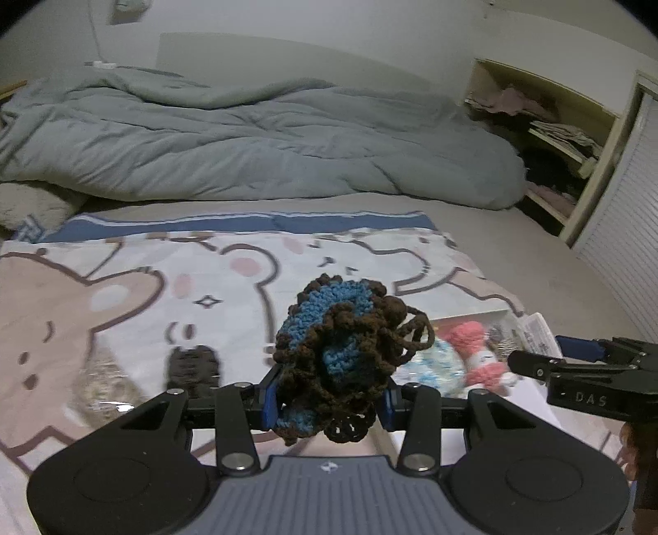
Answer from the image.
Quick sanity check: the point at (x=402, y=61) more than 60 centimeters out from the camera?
yep

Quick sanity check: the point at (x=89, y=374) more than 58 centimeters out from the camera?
nope

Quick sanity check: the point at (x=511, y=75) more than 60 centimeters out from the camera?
yep

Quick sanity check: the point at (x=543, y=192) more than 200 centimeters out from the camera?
nope

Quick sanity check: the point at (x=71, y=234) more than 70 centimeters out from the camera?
nope

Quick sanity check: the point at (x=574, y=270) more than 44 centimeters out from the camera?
yep

